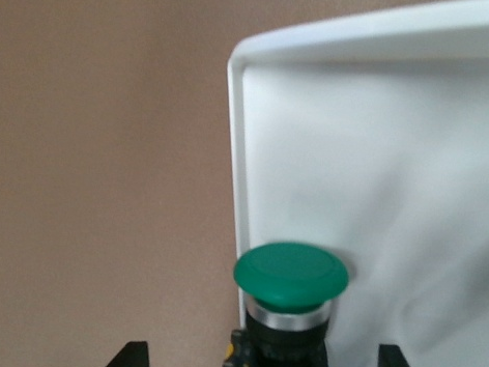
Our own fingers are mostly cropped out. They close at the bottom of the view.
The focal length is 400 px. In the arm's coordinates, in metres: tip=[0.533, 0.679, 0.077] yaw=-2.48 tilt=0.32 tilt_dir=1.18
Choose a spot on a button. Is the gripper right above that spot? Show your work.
Button: at (289, 348)
Where the gripper would land: (271, 347)
Gap right in the picture: about 0.007 m
Gap up in the picture: about -0.001 m
Picture right, in the arm's axes = (cos(yaw), sin(yaw)) = (cos(-2.48), sin(-2.48)) = (-0.789, -0.614)
Picture up, in the arm's axes = (-sin(yaw), cos(yaw)) = (0.614, -0.789)
Move = gap right * picture right + gap up * picture up = 0.007 * (-0.789, -0.614) + (-0.001) * (0.614, -0.789) = (-0.006, -0.004) m
Goal = tip + move = (0.533, 0.679) + (-0.006, -0.004) = (0.527, 0.675) m
Length of the move = sqrt((-0.006)^2 + (-0.004)^2) = 0.007 m
Lined up (within 0.02 m)? 0.007 < 0.02, so yes
